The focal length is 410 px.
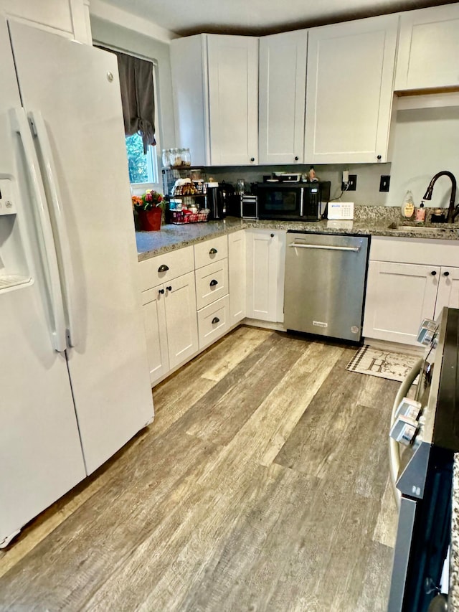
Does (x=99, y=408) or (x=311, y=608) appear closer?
(x=311, y=608)

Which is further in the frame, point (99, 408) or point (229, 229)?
point (229, 229)

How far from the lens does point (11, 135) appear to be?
1.34 m

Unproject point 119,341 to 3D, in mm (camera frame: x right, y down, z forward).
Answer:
(-517, 168, 1905)

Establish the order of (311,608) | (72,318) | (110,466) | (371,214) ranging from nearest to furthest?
(311,608) → (72,318) → (110,466) → (371,214)

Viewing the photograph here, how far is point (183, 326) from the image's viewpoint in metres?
2.76

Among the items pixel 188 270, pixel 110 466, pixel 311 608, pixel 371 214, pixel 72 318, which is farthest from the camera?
pixel 371 214

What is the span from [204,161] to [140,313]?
1853mm

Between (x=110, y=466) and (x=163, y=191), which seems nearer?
(x=110, y=466)

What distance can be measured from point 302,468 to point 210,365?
3.87 feet

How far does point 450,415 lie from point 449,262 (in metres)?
2.29

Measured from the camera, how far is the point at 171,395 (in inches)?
102

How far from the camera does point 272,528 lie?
1644mm

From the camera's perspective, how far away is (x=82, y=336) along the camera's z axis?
5.60 ft

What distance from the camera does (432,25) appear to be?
2627 millimetres

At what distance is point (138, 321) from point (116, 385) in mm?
321

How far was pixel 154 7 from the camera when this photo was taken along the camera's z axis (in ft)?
9.01

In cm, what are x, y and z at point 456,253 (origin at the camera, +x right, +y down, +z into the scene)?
(148, -34, 265)

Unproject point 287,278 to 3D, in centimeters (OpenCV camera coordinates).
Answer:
(47, -22, 327)

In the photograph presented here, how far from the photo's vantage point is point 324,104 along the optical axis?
3.05m

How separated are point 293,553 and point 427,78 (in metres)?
2.94

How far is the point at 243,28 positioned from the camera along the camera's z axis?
3186 mm

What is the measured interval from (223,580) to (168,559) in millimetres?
220
